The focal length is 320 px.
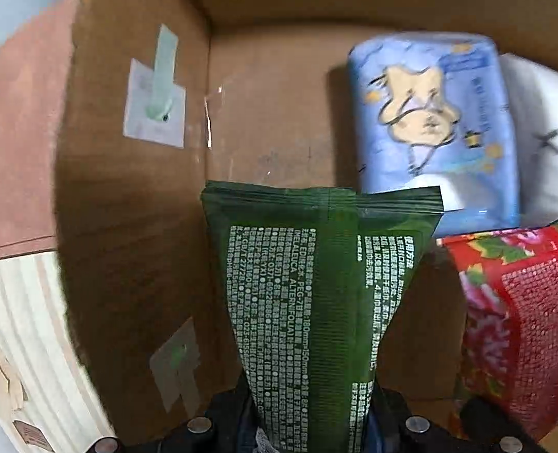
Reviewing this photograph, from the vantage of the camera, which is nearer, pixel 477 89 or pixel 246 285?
pixel 246 285

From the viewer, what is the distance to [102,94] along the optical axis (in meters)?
0.085

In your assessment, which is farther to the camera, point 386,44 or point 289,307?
point 386,44

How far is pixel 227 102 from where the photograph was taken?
156 mm

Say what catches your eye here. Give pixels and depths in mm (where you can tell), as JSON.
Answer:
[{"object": "blue cartoon tissue pack", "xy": [432, 123], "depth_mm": 116}, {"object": "green soft pack", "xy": [319, 303], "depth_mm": 76}, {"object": "red pack", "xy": [530, 324]}, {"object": "open cardboard box", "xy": [138, 221], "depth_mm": 112}]

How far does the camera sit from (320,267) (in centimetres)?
7.7

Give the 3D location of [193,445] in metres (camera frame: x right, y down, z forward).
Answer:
(-0.022, 0.050, 0.060)

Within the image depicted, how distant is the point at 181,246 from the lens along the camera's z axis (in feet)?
0.466

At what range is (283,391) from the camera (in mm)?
77

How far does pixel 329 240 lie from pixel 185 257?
0.089 m

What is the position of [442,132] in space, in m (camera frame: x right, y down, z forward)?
(0.067, -0.042, 0.117)

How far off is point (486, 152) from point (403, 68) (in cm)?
5.1

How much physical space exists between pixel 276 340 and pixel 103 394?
0.214 ft

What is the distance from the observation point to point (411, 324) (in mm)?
159

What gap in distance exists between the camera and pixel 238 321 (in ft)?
0.263

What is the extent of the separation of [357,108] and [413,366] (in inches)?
5.74

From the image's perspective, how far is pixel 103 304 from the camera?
0.092 metres

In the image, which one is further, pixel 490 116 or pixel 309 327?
pixel 490 116
